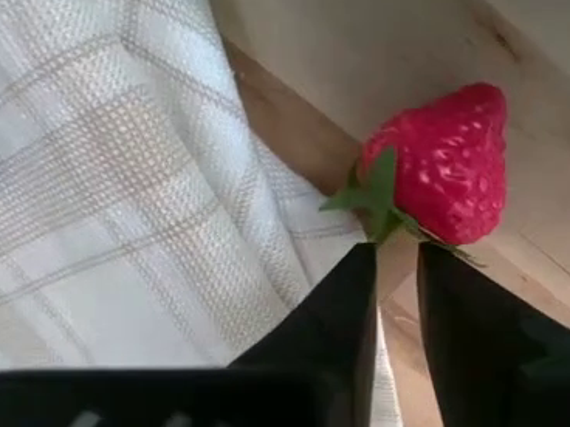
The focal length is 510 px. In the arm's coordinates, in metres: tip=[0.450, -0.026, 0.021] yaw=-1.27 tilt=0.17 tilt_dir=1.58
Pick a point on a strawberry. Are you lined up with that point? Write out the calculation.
Strawberry: pixel (428, 178)
Where the gripper would land: (409, 220)
Error right in the picture ≈ 0.004 m
Error up in the picture ≈ 0.020 m
Picture right, in the arm's axes = (cos(yaw), sin(yaw)) = (cos(-1.27), sin(-1.27)) = (0.296, -0.955)
Picture up, in the arm's axes = (-sin(yaw), cos(yaw)) = (0.955, 0.296)
Move = error right × picture right + error up × picture up = 0.004 × (0.296, -0.955) + 0.020 × (0.955, 0.296) = (0.020, 0.002) m
Target = tip + move = (0.450, -0.026) + (0.020, 0.002) = (0.470, -0.024) m
Length of the move = √(0.020² + 0.002²) = 0.02010 m
Lined up (within 0.02 m)? 0.02010 ≥ 0.02, so no
